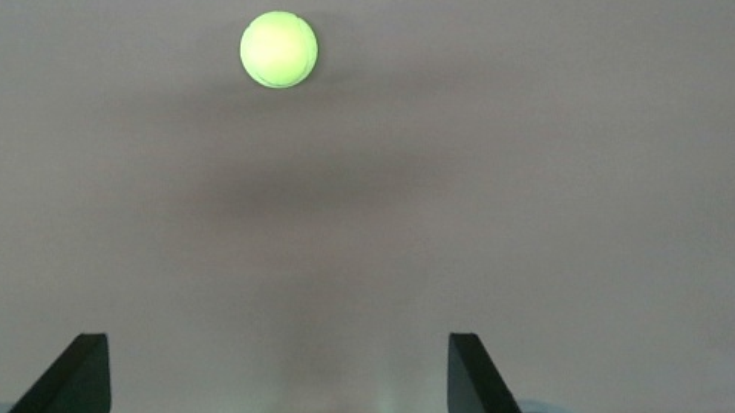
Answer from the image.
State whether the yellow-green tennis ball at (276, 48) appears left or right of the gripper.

left

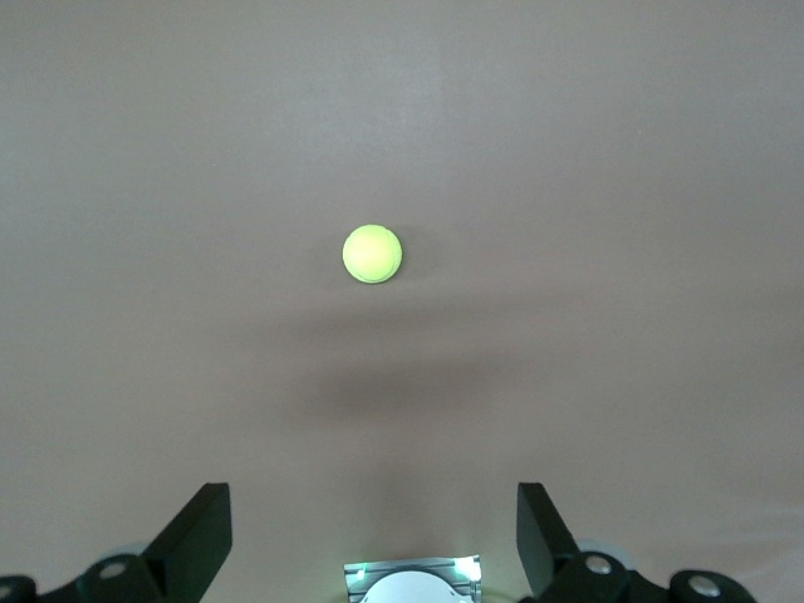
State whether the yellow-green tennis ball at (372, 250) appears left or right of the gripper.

left

